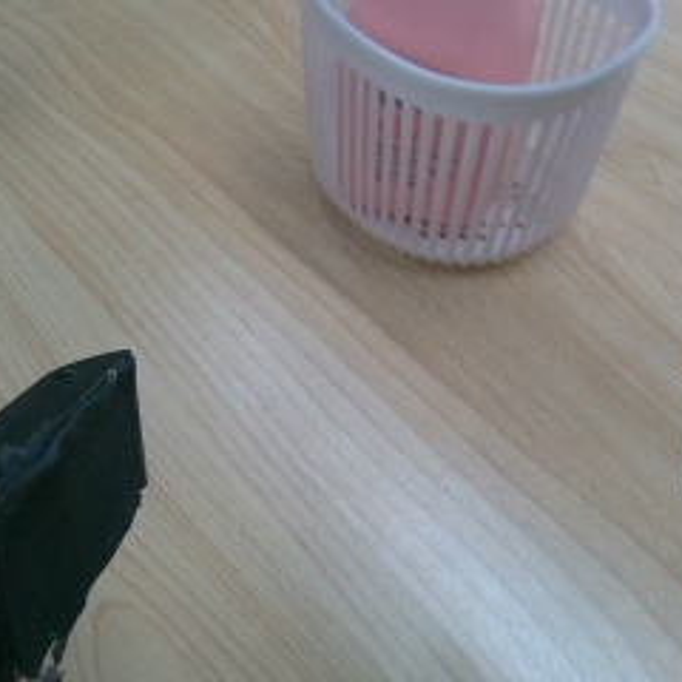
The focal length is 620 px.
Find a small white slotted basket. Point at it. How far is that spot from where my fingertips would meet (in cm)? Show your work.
Where the fingertips would meet: at (408, 376), depth ≈ 11.2 cm
Small white slotted basket: at (456, 160), depth ≈ 19.8 cm
Ahead = object depth - fingertip depth = 19.8 - 11.2 = 8.6 cm
Right of the fingertips ≈ 2.2 cm
Down from the fingertips ≈ -6.4 cm
Straight-line distance = √(ahead² + right² + down²) = √(8.6² + 2.2² + (-6.4)²) = 10.9 cm
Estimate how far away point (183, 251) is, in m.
0.264
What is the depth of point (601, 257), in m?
0.260
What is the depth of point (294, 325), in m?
0.241
